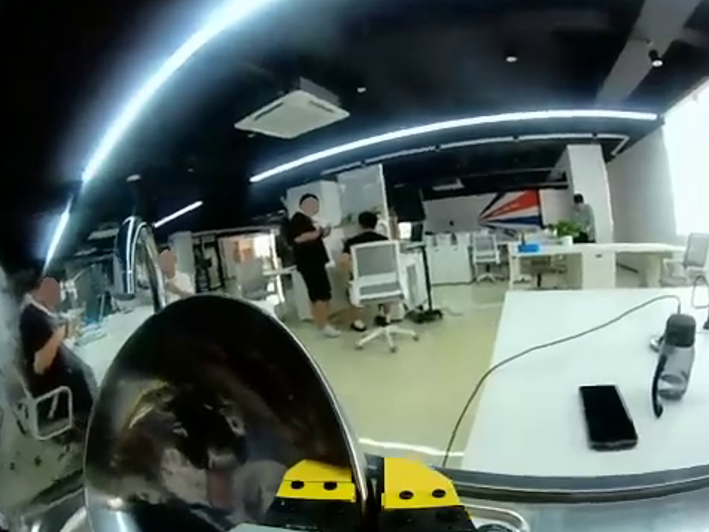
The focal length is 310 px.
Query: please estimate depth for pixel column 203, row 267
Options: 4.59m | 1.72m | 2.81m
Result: 4.59m
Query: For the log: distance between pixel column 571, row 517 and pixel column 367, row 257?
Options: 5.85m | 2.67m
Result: 2.67m
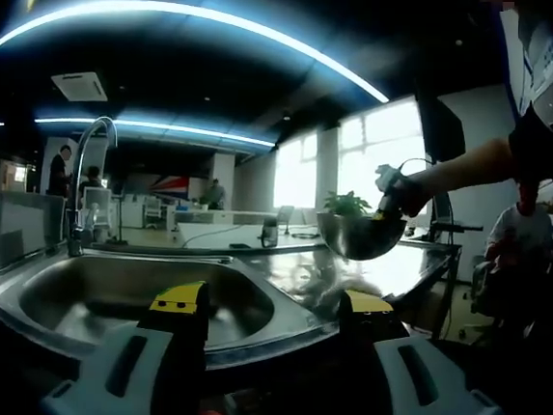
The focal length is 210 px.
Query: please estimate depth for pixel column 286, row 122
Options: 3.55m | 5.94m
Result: 3.55m
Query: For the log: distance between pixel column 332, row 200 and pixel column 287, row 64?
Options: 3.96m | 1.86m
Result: 1.86m
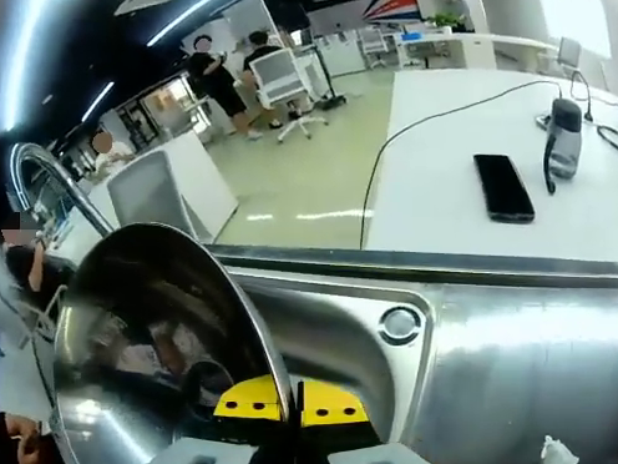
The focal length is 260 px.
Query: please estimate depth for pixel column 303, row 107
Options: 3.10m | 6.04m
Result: 3.10m
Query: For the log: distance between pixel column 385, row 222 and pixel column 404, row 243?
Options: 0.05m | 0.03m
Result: 0.05m
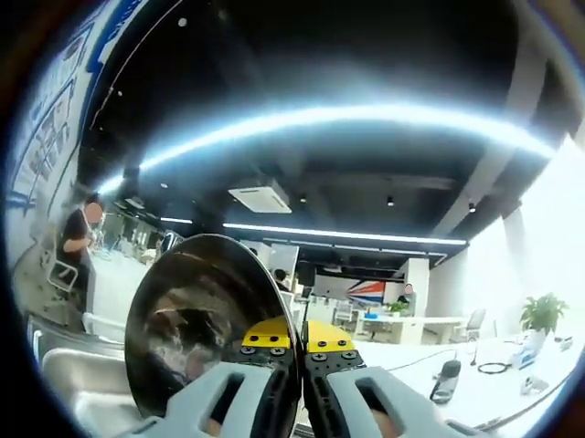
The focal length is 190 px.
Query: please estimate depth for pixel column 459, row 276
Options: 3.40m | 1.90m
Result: 3.40m
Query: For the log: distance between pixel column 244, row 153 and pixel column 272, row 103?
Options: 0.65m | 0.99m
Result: 0.99m
